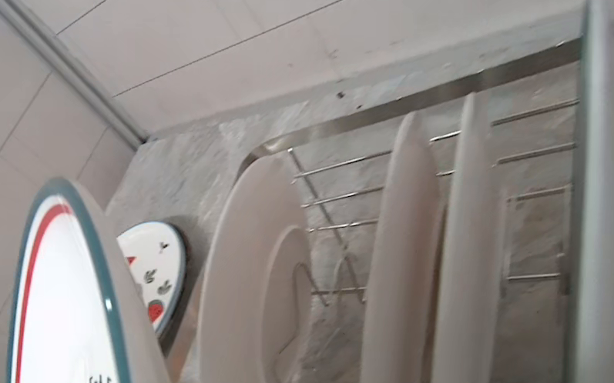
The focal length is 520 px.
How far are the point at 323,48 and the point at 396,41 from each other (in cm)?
8.1

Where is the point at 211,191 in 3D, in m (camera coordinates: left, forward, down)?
(0.125, 0.647, 0.004)

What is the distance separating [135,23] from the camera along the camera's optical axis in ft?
2.32

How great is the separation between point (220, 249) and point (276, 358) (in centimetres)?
9.6

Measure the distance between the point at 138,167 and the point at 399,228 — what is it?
0.66 m

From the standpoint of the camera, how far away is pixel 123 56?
2.516ft

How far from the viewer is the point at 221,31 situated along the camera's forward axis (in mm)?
672

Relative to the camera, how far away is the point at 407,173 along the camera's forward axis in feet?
0.79

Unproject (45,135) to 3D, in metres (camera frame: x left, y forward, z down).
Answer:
(0.417, 0.776, -0.083)

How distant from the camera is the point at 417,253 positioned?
0.785 feet

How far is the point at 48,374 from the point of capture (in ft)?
0.56

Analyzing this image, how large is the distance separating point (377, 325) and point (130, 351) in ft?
0.51

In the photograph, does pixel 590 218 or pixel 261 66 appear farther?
pixel 261 66

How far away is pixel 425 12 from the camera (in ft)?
1.90

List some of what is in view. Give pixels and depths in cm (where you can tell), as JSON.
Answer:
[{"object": "watermelon plate", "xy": [157, 263], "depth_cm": 57.8}, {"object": "dish rack", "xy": [398, 108]}]

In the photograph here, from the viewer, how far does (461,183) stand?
0.705ft

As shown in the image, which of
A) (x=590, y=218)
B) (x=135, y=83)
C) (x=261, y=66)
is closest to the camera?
(x=590, y=218)
